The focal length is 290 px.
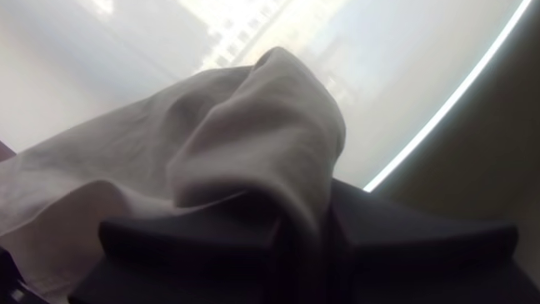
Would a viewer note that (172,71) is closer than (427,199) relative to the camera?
Yes

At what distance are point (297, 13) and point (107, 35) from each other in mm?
366

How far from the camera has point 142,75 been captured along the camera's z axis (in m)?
0.51

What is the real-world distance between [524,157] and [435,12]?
0.98m

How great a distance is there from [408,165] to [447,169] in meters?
0.20

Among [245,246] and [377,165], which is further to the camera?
[377,165]

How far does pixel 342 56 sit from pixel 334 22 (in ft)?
0.24

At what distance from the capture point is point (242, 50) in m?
0.51

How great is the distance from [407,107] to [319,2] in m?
0.34

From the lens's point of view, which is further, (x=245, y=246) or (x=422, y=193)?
(x=422, y=193)

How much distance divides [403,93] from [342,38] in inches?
8.30

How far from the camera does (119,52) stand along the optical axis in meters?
0.47

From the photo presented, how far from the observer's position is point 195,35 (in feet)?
1.58

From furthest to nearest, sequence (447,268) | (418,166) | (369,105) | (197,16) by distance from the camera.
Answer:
(418,166) > (369,105) > (197,16) > (447,268)

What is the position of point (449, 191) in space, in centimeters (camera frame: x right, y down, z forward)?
(61.5, 16.0, 85.5)

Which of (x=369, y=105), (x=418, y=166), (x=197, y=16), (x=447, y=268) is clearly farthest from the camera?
(x=418, y=166)

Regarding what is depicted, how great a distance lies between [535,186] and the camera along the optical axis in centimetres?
99.5

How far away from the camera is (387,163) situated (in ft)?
2.34

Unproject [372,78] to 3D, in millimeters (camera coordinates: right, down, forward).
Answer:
(218, -154, 568)

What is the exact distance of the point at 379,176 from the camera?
2.397ft

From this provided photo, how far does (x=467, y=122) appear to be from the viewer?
692mm

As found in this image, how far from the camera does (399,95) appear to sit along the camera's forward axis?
23.67 inches

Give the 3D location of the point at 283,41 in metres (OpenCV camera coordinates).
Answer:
(0.023, -0.204, 0.501)
